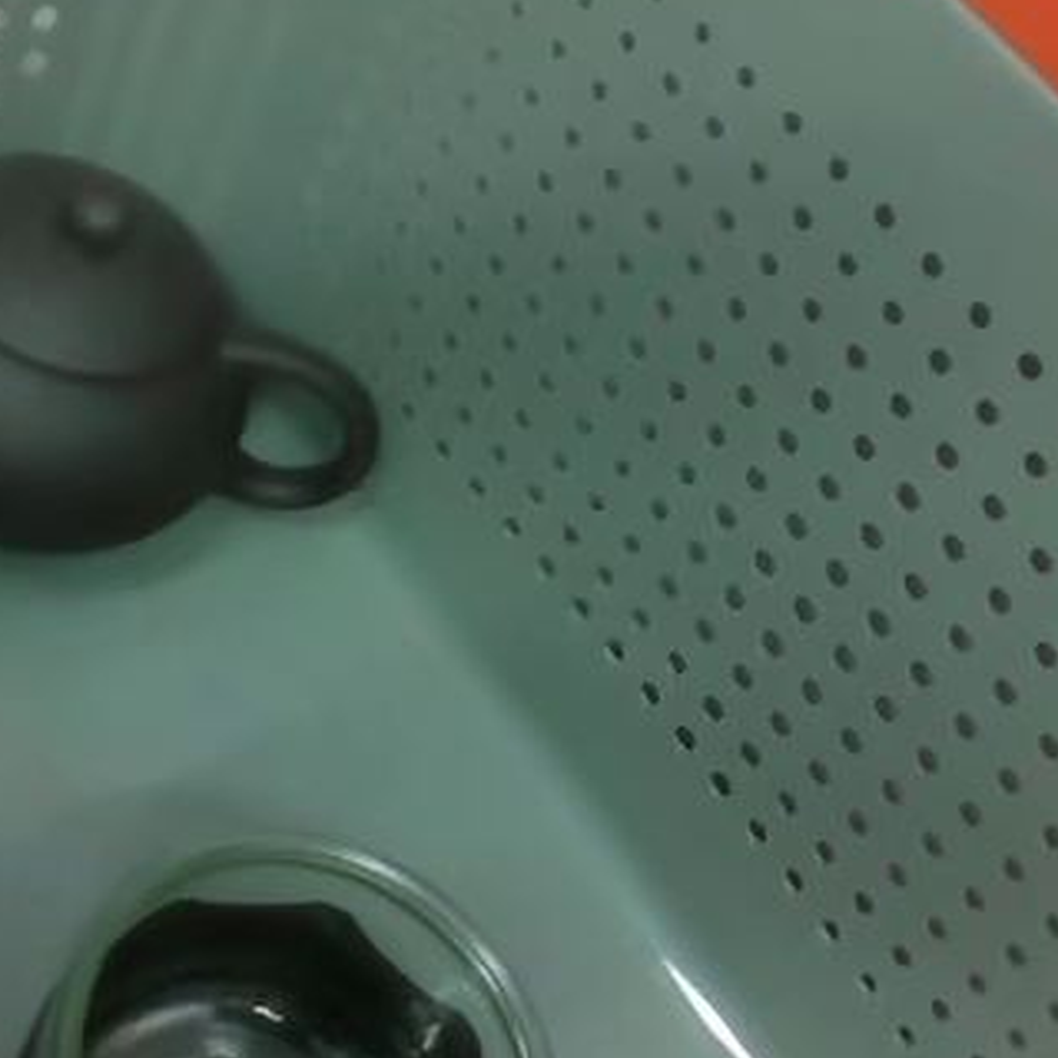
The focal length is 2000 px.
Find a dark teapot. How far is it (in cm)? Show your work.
Pixel: (41, 363)
Opposite edges: (78, 163), (98, 544)
Size in pixels = sqrt((98 - 78)^2 + (544 - 163)^2) = 382 px
Real size: about 7.0 cm
Distance from the camera = focal length * real size / size in pixels = 2000 * 7.0 / 382 = 36.6 cm
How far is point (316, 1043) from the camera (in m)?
0.32
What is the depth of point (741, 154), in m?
0.31
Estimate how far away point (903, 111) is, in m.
0.28
